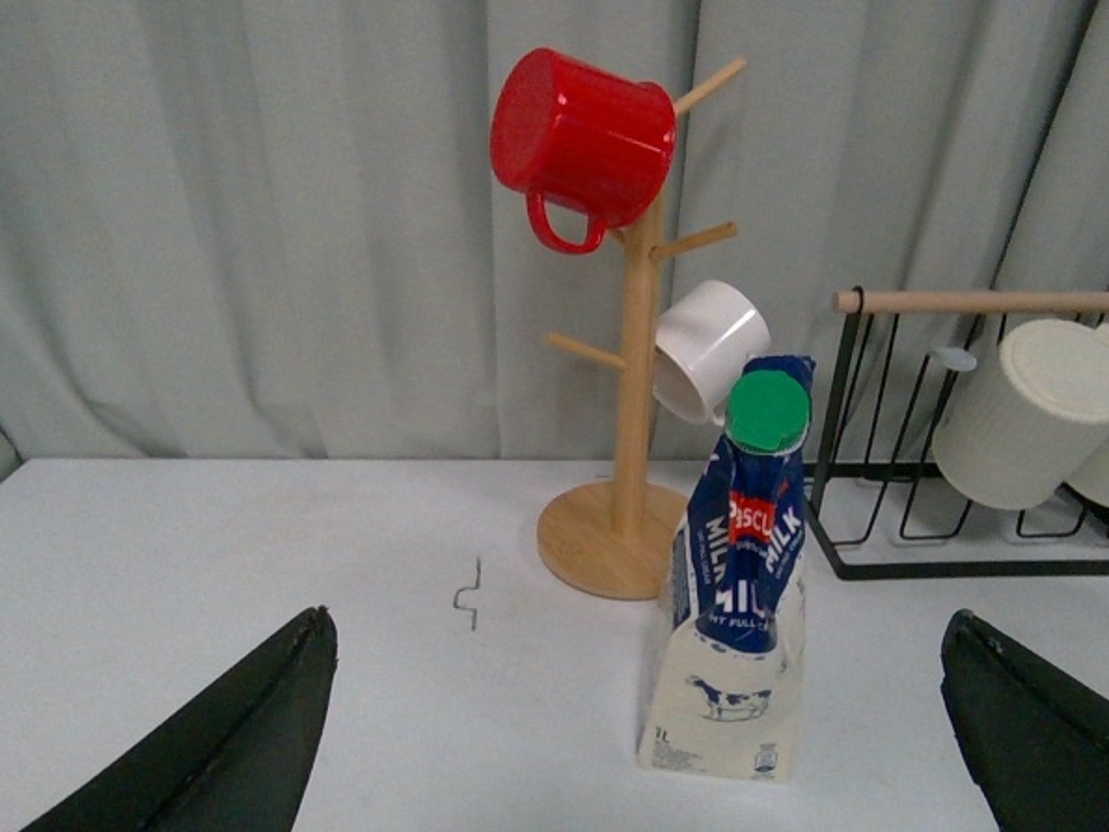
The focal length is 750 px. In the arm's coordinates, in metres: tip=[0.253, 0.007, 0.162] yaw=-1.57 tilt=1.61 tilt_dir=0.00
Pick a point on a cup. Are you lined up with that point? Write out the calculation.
Cup: at (584, 135)
Spot straight below the gripper: below the image
Offset right in the image ≈ 0.005 m
Offset up in the image ≈ 0.296 m
Image right, in the arm's axes = (cos(yaw), sin(yaw)) = (cos(-1.57), sin(-1.57)) = (0.001, -1.000)
Image up, in the arm's axes = (-sin(yaw), cos(yaw)) = (1.000, 0.001)
Move = offset right · image right + offset up · image up = 0.005 · (0.001, -1.000) + 0.296 · (1.000, 0.001) = (0.296, -0.005) m
Goal = tip + move = (0.253, 0.007) + (0.296, -0.005) = (0.549, 0.002) m
Distance to move = √(0.296² + (-0.005)²) = 0.296 m
Lined up (within 0.02 m)? 0.296 ≥ 0.02, so no
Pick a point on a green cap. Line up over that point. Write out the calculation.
Green cap: at (770, 402)
Spot straight below the gripper: below the image
Offset right in the image ≈ 0.073 m
Offset up in the image ≈ 0.175 m
Image right, in the arm's axes = (cos(yaw), sin(yaw)) = (cos(-1.57), sin(-1.57)) = (0.001, -1.000)
Image up, in the arm's axes = (-sin(yaw), cos(yaw)) = (1.000, 0.001)
Move = offset right · image right + offset up · image up = 0.073 · (0.001, -1.000) + 0.175 · (1.000, 0.001) = (0.175, -0.073) m
Goal = tip + move = (0.253, 0.007) + (0.175, -0.073) = (0.428, -0.066) m
Distance to move = √(0.175² + (-0.073)²) = 0.190 m
Already lined up (within 0.02 m)? 0.190 ≥ 0.02, so no
